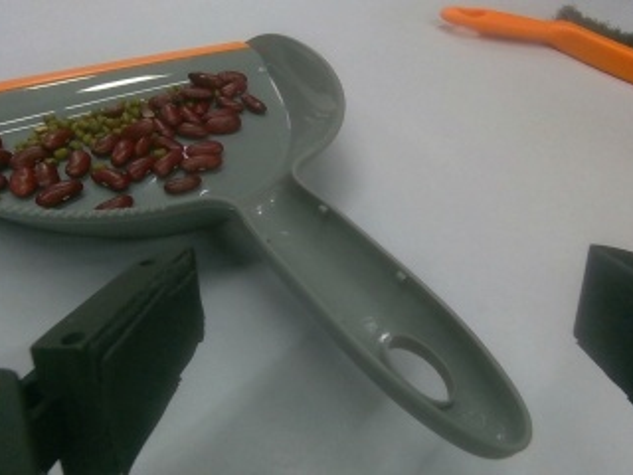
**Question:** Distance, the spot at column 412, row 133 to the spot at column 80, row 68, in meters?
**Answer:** Somewhere around 0.180 m.

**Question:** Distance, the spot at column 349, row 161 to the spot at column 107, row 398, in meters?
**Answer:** Somewhere around 0.172 m.

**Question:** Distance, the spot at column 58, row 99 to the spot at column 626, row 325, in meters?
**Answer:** Somewhere around 0.246 m.

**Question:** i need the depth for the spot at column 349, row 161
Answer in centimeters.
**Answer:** That's 21.6 cm.

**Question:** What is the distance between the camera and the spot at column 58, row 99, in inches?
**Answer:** Roughly 8.6 in.

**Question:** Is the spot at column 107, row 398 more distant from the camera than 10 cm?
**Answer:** no

